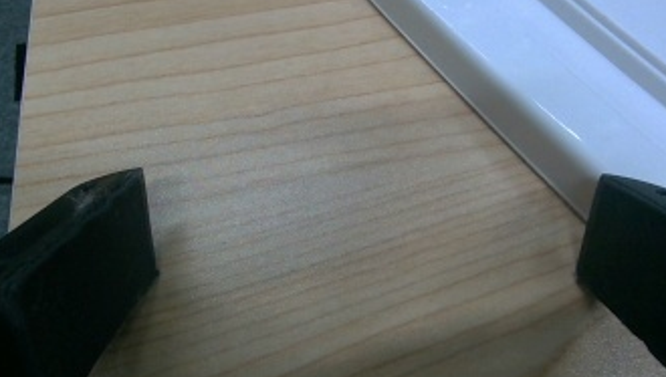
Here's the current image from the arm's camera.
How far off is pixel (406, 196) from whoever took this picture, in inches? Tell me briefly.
Around 4.3 in.
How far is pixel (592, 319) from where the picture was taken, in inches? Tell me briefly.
It's roughly 3.8 in from the lens.
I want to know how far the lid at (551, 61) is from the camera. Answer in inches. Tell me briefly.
Estimated at 4.4 in.
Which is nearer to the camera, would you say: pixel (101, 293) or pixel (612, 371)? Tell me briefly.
The nearer one is pixel (101, 293).
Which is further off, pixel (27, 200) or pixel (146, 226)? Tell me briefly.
Pixel (27, 200) sits farther back.
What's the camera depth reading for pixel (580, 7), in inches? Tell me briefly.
Somewhere near 4.9 in.
